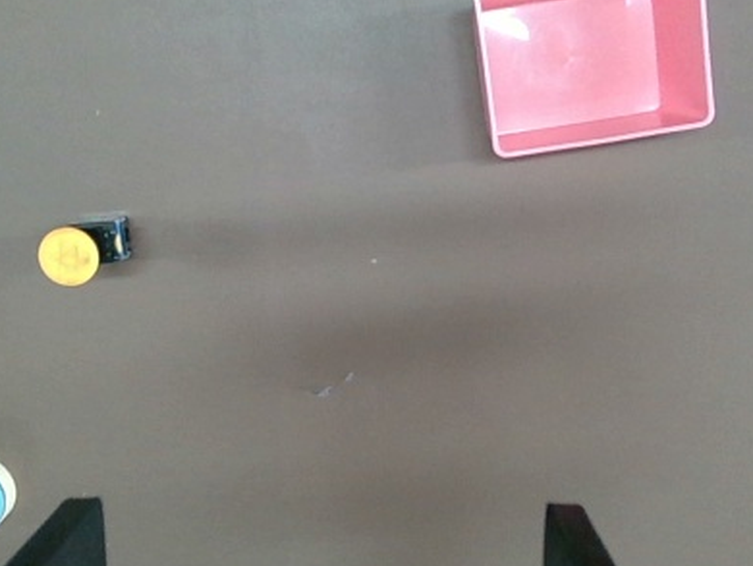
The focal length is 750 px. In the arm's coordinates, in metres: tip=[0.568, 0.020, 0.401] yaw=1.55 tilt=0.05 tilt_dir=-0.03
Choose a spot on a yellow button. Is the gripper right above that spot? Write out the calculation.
Yellow button: pixel (70, 257)
Going straight down, the gripper lands at: (361, 239)
Offset right in the image ≈ -0.186 m
Offset up in the image ≈ 0.004 m
Image right, in the arm's axes = (cos(yaw), sin(yaw)) = (cos(1.55), sin(1.55)) = (0.021, 1.000)
Image up, in the arm's axes = (-sin(yaw), cos(yaw)) = (-1.000, 0.021)
Move = offset right × image right + offset up × image up = -0.186 × (0.021, 1.000) + 0.004 × (-1.000, 0.021) = (-0.008, -0.186) m
New position = tip + move = (0.568, 0.020) + (-0.008, -0.186) = (0.560, -0.166) m
Distance to move = √((-0.008)² + (-0.186)²) = 0.186 m
Lined up (within 0.02 m)? 0.186 ≥ 0.02, so no
